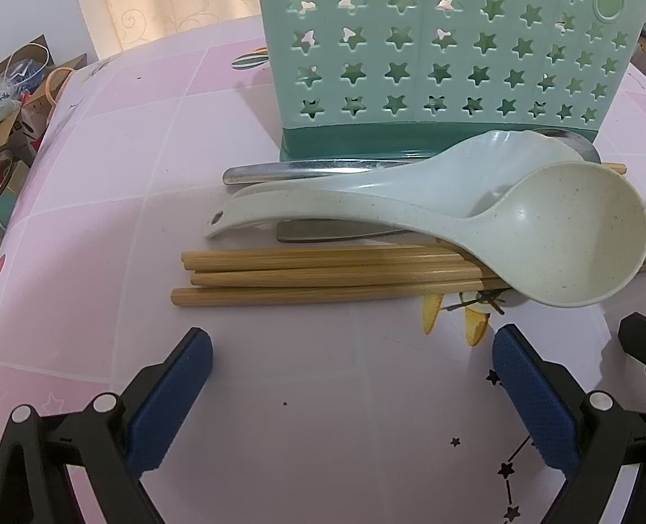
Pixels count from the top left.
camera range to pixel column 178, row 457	4.1 inches.
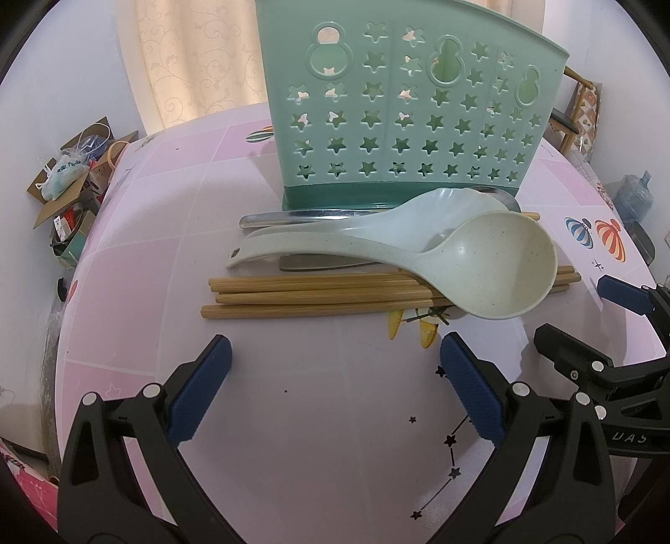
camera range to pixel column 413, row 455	3.6 inches.
